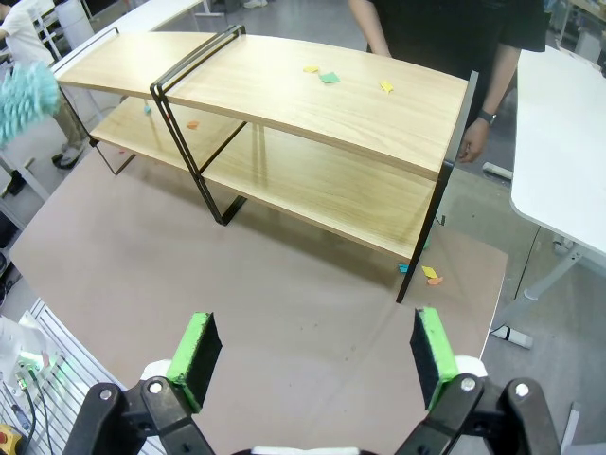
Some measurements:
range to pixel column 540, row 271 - 1.456 m
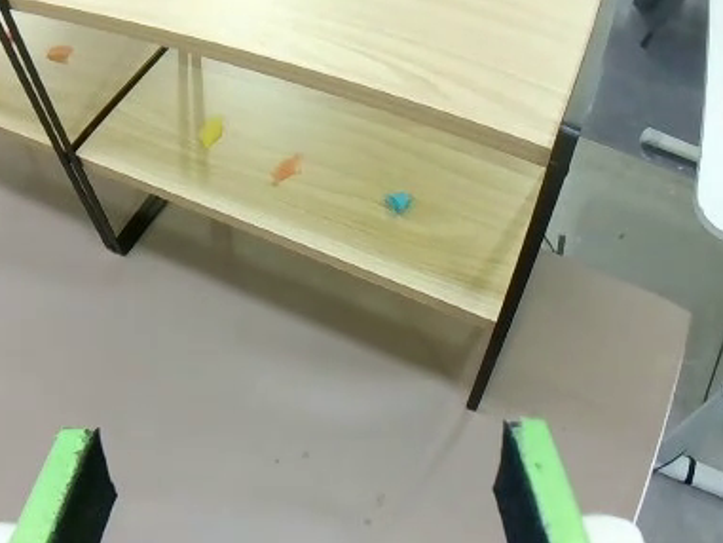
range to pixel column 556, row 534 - 0.102 m
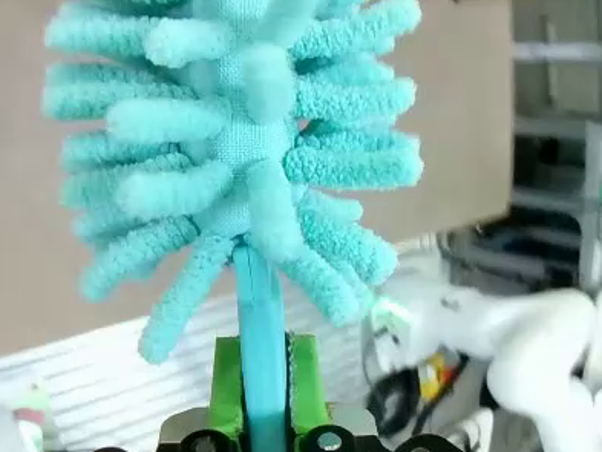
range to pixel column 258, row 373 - 0.119 m
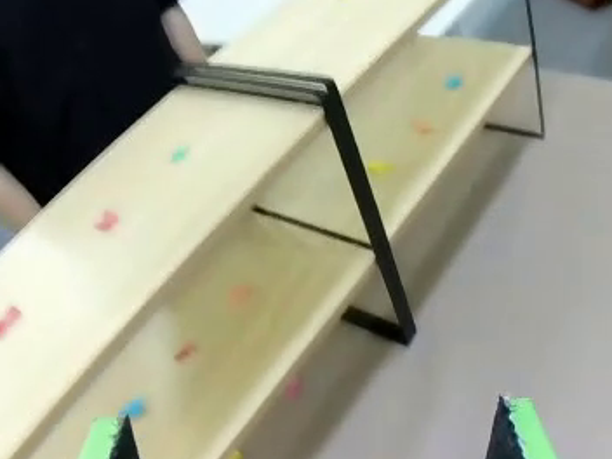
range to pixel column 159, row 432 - 0.560 m
